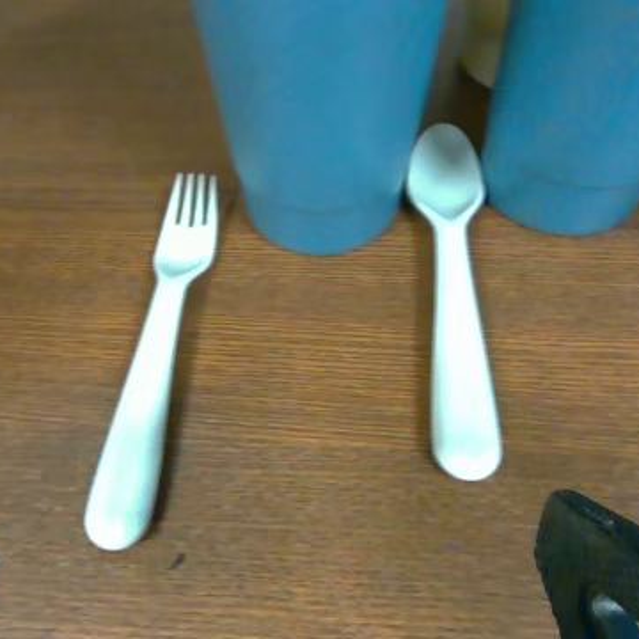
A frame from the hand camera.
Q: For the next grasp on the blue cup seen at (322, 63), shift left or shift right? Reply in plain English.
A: Aligning the TCP with the blue cup seen at (322, 63) requires a shift to the right.
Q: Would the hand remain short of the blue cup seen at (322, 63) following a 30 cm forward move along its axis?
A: no
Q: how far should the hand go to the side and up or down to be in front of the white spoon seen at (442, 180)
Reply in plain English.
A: Centering the claw on the white spoon seen at (442, 180) means moving it 8 cm right and 2 cm up.
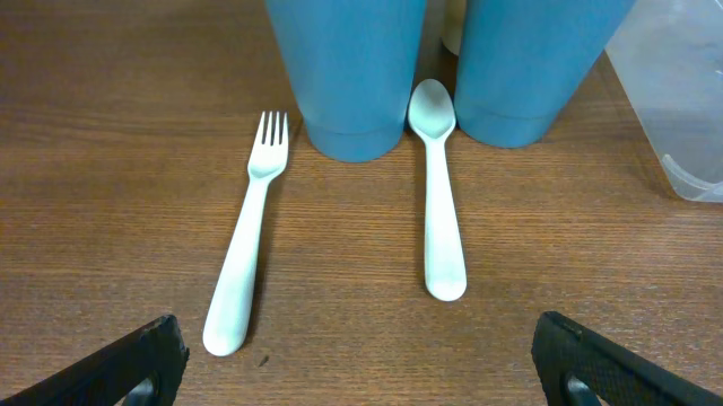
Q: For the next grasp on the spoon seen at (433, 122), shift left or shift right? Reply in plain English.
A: Aligning the TCP with the spoon seen at (433, 122) requires a shift to the right.
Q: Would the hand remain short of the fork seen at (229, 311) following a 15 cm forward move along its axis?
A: no
